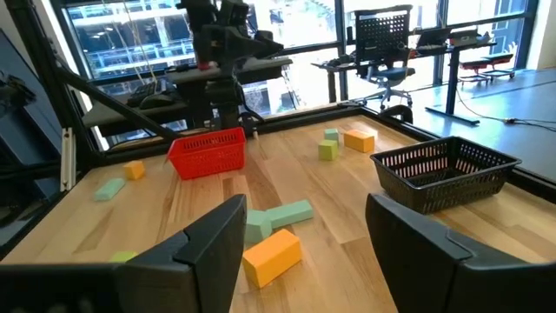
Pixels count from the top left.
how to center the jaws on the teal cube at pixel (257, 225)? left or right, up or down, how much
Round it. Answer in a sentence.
Jog 4cm left and 15cm down.
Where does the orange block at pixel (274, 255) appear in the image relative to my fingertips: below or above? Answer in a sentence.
The orange block at pixel (274, 255) appears below the fingertips in the image.
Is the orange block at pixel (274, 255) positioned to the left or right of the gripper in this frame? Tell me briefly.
Left, no doubt.
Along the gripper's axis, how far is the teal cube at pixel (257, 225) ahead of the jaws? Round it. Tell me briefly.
20cm.
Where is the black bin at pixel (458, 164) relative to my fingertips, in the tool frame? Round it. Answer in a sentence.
In the end effector's own frame, reaching the black bin at pixel (458, 164) takes a move of 27cm right, 11cm down and 32cm forward.
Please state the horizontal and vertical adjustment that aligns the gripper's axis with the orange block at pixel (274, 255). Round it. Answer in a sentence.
It's 2cm left and 15cm down in the gripper's frame.
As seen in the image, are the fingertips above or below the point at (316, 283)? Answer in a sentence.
In the image, the fingertips are above the point at (316, 283).
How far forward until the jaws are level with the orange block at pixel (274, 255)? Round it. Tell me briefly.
About 15cm along the axis.
